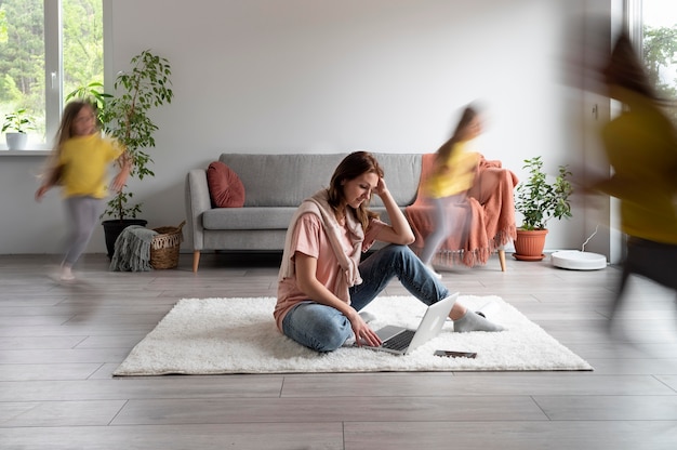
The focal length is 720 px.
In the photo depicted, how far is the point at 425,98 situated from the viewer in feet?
19.9

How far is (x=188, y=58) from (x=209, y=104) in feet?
1.35

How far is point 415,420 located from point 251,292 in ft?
7.50

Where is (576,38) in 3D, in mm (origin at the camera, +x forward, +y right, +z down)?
(1307, 432, -338)

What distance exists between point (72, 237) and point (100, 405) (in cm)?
211

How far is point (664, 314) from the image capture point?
11.8ft

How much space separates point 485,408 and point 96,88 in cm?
492

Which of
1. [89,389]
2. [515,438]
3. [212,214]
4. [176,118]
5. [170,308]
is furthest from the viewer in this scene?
[176,118]

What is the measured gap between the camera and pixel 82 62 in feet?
20.0

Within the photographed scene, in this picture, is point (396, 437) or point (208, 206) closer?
point (396, 437)

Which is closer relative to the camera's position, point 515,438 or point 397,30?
point 515,438

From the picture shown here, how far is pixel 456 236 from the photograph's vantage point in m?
5.06

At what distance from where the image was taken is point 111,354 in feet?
9.67

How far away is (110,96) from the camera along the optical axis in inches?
230

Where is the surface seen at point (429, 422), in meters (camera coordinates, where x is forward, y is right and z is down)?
(2.16, 0.27, 0.59)

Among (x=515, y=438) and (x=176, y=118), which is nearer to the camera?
(x=515, y=438)

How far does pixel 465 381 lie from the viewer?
2559 mm

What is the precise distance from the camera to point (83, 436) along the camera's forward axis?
207 cm

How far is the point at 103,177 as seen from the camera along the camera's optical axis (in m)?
4.29

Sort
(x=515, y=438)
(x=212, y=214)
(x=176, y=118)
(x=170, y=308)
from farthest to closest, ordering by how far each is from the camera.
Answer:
(x=176, y=118)
(x=212, y=214)
(x=170, y=308)
(x=515, y=438)

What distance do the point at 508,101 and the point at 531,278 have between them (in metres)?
1.88

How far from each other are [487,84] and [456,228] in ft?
5.25

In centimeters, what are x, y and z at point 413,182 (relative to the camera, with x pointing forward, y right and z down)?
(579, 60, -34)
